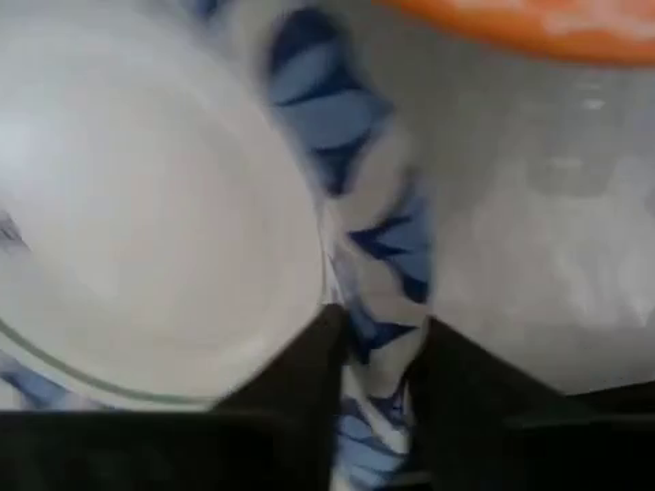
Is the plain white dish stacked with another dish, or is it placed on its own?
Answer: Stacked on another dish.
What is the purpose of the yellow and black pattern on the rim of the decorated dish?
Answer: The pattern is blue and white; its purpose is apparently decorative.
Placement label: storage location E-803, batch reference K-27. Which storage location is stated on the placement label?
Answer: E-803
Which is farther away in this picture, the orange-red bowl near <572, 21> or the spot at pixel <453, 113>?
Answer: the spot at pixel <453, 113>
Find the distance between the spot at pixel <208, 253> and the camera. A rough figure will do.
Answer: approx. 15 cm
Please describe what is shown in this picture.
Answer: A blurry close-up shows a plain white dish on a dish with a blue and white patterned rim, an orange and white object at the top right, a grey surface, and dark gripper fingers at the bottom.
